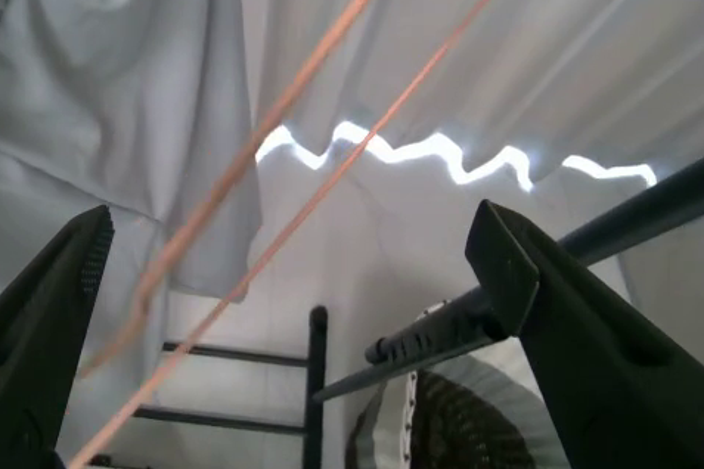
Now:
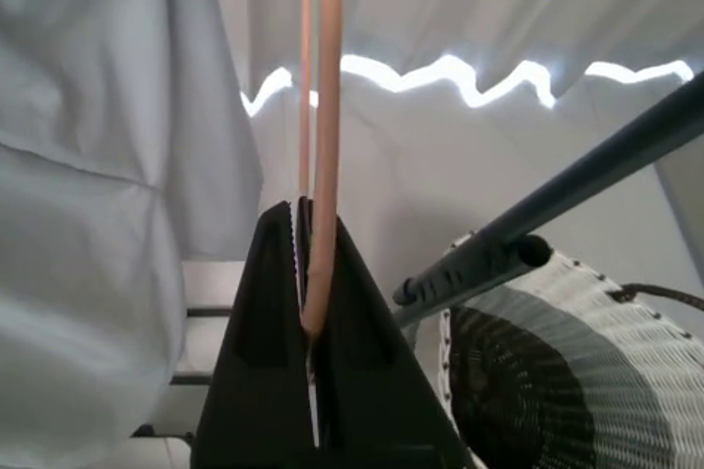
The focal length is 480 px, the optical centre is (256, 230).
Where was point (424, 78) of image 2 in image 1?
[415, 153]
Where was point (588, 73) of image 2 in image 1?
[564, 164]
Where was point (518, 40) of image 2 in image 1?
[505, 128]
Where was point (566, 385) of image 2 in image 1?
[520, 462]
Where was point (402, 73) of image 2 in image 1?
[395, 146]
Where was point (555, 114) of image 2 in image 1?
[531, 198]
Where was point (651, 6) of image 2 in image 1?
[623, 116]
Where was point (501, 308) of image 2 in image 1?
[465, 378]
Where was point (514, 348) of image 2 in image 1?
[475, 420]
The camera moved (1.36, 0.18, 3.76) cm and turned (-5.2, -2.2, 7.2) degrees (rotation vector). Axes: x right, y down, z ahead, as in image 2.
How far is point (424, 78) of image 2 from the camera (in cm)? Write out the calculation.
Match in image 1: (415, 153)
Lens distortion: small
Corrected for the turn = (415, 153) rotated by (5.2, 2.2, -7.2) degrees = (425, 85)
Shift in y = 85 - 78 = 7 px, too small to triangulate
Estimated depth ≈ 127.0 cm
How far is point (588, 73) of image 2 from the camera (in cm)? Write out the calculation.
Match in image 1: (564, 164)
Lens distortion: small
Corrected for the turn = (564, 164) rotated by (5.2, 2.2, -7.2) degrees = (583, 75)
Shift in x = 583 - 588 = -5 px, too small to triangulate
Estimated depth ≈ 128.0 cm
